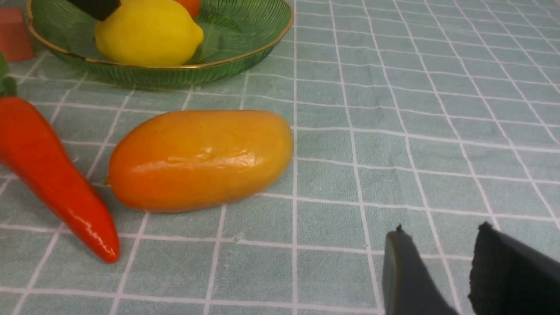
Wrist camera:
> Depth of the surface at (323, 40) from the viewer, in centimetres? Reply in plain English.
The distance between the lens and the surface at (323, 40) is 46.3 cm.
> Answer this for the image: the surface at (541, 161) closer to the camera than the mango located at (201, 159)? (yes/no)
No.
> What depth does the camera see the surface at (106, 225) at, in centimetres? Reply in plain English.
From the viewpoint of this photo, the surface at (106, 225) is 23.1 cm away.
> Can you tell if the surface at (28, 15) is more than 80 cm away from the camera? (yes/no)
No.
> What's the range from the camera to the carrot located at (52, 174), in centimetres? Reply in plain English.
The distance from the camera to the carrot located at (52, 174) is 23.9 cm.
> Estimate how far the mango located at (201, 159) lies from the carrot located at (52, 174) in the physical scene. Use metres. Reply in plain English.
From the carrot located at (52, 174) to the mango located at (201, 159) it is 0.090 m.
